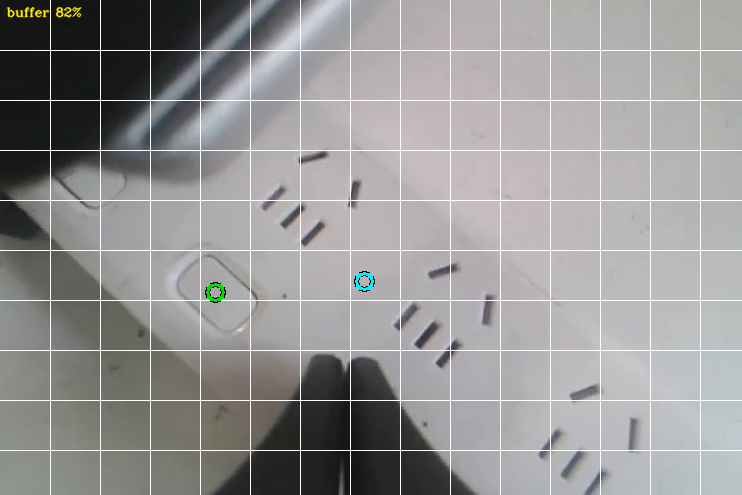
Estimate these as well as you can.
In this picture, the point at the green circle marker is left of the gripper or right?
left
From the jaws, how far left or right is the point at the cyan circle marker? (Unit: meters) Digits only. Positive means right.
+0.004
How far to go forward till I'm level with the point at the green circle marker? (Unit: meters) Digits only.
0.027
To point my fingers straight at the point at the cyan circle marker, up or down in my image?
up
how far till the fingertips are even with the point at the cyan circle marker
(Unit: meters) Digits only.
0.032
